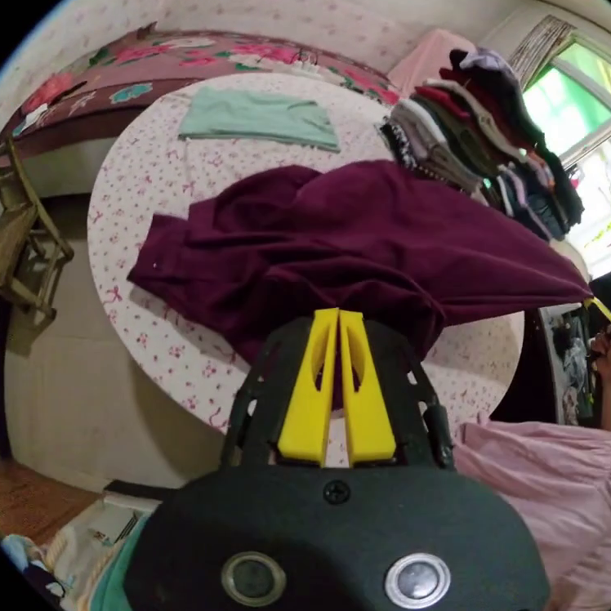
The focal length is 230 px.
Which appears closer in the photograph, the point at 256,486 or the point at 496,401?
the point at 256,486

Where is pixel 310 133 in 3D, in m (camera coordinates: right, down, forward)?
(0.000, -0.388, 0.441)

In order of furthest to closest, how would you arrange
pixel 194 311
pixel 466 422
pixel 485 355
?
pixel 485 355
pixel 466 422
pixel 194 311

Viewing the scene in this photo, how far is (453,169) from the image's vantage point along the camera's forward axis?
20.21 inches

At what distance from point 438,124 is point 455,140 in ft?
0.24

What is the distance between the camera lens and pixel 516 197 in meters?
0.58

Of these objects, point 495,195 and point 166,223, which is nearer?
point 166,223

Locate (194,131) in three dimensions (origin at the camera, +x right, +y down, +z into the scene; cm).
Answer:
(-22.8, -33.3, 35.0)

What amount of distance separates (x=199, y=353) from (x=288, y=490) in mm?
235

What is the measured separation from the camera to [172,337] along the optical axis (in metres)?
0.24

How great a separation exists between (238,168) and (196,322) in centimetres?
27.6

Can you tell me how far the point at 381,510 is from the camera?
38 mm

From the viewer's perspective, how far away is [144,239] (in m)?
0.27

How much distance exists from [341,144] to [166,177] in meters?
0.40

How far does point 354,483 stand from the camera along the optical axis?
0.146 feet

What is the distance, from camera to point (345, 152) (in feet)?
1.56

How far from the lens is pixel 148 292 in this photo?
254 mm

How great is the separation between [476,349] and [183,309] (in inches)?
20.36

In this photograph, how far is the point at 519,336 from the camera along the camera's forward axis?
463mm

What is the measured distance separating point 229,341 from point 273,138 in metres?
0.41

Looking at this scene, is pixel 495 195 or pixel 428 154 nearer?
pixel 428 154

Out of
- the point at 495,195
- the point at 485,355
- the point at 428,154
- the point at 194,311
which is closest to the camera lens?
the point at 194,311

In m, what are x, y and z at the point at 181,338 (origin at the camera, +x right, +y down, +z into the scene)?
(-0.145, 0.037, 0.248)
